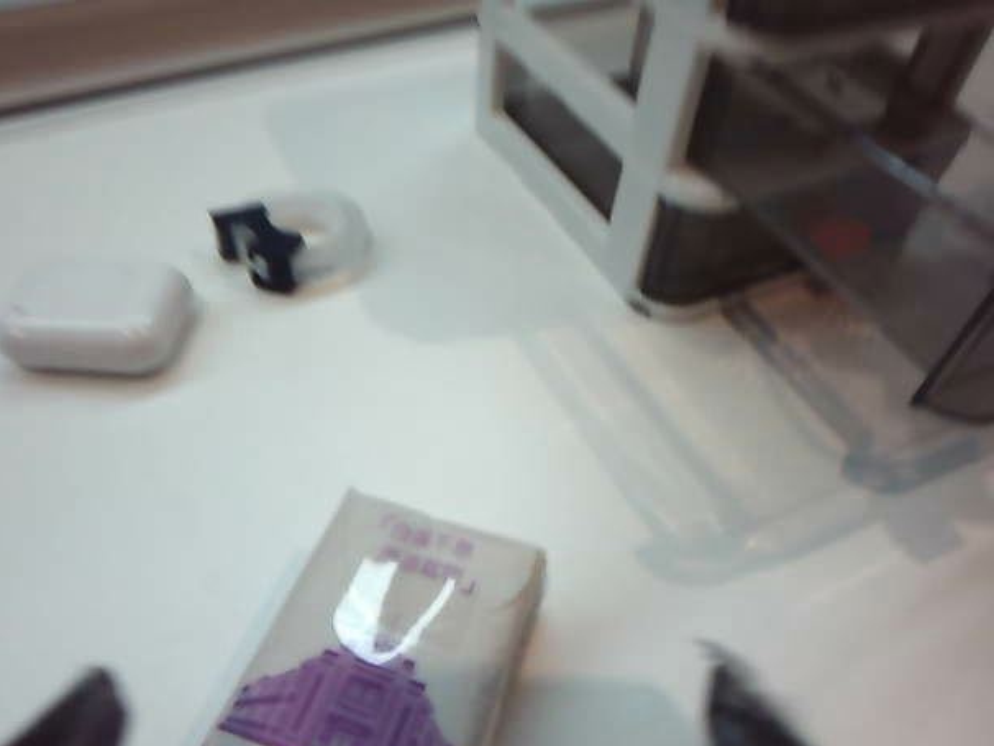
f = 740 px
How far are the pincers' tips from the black-and-white clip near (286, 245)? 21.3 cm
Distance of the small white oval case near (94, 317) from the gripper fingertips? 19.5 cm
